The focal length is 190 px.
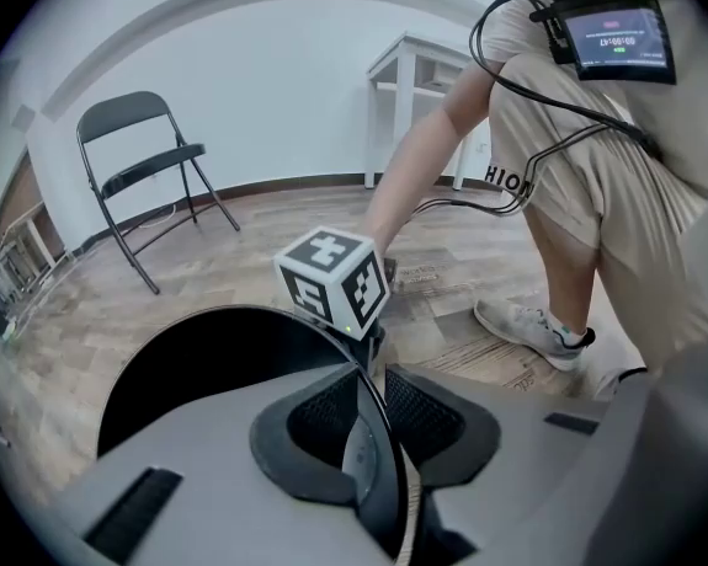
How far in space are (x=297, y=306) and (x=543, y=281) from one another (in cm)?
82.6

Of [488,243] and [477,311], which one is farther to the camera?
[488,243]

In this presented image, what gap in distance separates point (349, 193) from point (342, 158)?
302 millimetres

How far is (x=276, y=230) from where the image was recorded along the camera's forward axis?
76.8 cm

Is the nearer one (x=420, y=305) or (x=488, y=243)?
(x=420, y=305)

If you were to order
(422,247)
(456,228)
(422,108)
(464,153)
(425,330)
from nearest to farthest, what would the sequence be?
(425,330)
(422,247)
(456,228)
(422,108)
(464,153)

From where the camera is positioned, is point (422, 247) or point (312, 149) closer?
point (422, 247)

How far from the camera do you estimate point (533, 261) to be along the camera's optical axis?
57.7cm

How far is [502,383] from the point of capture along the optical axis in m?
0.30

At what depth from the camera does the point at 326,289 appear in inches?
5.25

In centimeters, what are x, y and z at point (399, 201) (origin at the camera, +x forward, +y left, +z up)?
(23.7, -6.2, 11.4)

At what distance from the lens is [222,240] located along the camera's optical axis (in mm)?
738

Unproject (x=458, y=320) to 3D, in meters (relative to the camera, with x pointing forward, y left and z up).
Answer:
(0.413, -0.257, -0.096)

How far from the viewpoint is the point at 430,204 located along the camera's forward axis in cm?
94.5

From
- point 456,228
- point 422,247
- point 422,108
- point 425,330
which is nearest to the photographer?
point 425,330

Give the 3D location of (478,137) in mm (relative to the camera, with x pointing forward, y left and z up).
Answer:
(1015, -951, 1144)

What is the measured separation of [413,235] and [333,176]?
83.9cm

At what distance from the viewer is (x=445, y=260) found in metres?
0.58

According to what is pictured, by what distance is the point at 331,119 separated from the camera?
93.8 cm

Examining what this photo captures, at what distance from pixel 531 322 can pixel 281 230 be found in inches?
36.04

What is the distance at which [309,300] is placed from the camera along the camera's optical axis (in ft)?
0.53

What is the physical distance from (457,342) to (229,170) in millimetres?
1593

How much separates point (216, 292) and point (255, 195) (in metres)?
0.96
